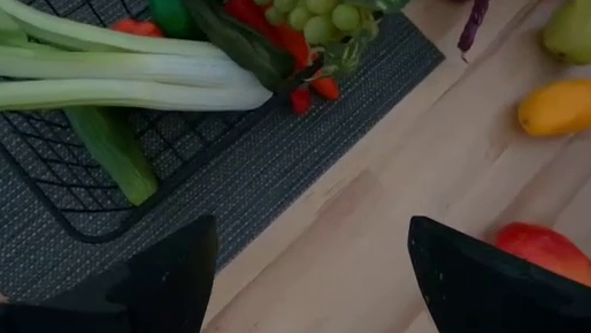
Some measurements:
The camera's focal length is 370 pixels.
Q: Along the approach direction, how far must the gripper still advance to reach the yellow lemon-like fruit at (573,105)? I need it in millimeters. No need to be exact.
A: 292
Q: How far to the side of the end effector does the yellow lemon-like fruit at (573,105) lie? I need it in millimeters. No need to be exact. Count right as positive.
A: 294
